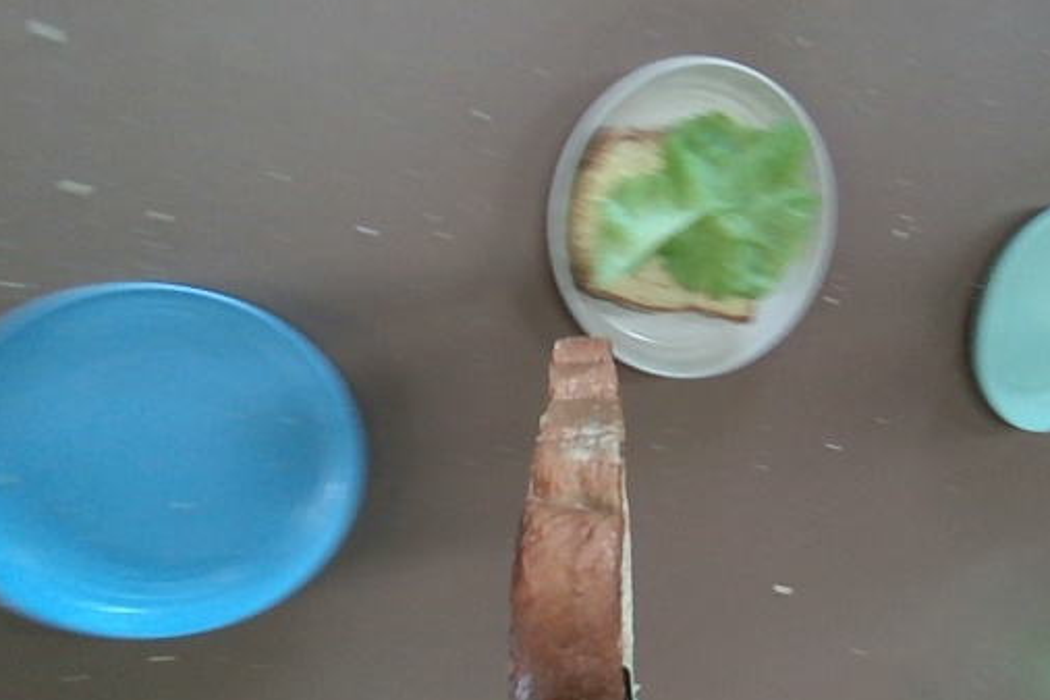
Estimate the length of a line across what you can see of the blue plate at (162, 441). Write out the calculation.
Real size ≈ 19.5 cm
Opposite edges: (161, 285), (161, 636)
Apparent size = 636 - 285 = 351 px
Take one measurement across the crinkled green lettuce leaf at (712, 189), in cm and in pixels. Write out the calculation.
Real size ≈ 11.2 cm
Opposite edges: (699, 291), (722, 114)
Apparent size = √((722 - 699)² + (291 - 114)²) = 178 px
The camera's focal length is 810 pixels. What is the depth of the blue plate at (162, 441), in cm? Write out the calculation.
Distance = focal length × real size / apparent size = 810 × 19.5 / 351 = 45.0 cm
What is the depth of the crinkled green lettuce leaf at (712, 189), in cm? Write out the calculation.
Distance = focal length × real size / apparent size = 810 × 11.2 / 178 = 51.0 cm
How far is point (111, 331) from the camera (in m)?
0.405
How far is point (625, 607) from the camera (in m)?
0.200
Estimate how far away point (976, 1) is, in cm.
57.7
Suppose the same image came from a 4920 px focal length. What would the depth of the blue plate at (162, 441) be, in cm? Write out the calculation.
Distance = focal length × real size / apparent size = 4920 × 19.5 / 351 = 273.3 cm
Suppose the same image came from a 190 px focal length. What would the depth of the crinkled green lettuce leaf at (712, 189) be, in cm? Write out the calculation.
Distance = focal length × real size / apparent size = 190 × 11.2 / 178 = 12.0 cm
